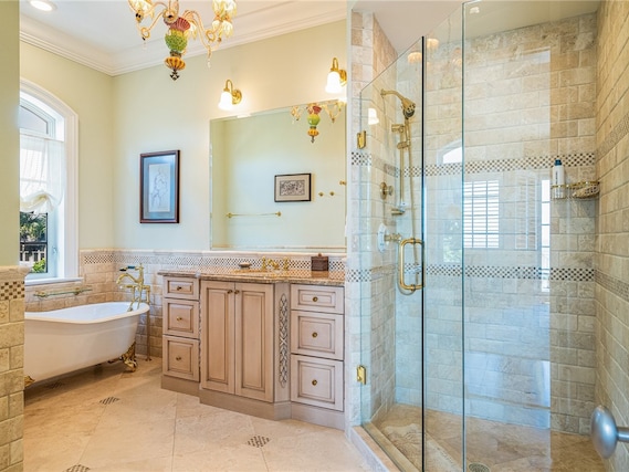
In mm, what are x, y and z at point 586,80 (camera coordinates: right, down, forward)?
(1688, -967, 2192)

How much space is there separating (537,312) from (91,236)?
415 cm

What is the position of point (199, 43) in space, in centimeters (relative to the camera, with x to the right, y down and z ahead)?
(-109, -184, 351)

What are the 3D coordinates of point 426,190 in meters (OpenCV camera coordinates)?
(0.77, -0.31, 2.47)

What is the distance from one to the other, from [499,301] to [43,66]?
4.45 m

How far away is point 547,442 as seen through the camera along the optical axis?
84.5 inches

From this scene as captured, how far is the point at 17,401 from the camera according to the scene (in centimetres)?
184

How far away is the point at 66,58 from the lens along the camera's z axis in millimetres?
3669

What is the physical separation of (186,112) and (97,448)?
2.88 metres

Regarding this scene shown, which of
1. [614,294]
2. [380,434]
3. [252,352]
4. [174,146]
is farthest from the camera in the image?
[174,146]

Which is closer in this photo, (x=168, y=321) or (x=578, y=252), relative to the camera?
(x=578, y=252)

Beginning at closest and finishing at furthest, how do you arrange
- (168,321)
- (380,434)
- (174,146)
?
(380,434) < (168,321) < (174,146)

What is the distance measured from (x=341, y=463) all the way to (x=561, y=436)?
1.39 metres

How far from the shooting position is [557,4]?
219 cm

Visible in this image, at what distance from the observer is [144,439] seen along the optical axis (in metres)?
2.32

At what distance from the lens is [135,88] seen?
12.9ft

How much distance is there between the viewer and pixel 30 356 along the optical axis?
276 centimetres

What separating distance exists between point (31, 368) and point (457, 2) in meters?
3.90

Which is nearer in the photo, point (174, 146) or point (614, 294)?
point (614, 294)

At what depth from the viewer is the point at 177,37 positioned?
8.14 feet

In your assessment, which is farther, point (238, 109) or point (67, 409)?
point (238, 109)

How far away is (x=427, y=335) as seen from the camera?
2.47 metres

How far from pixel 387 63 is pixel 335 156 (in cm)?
78
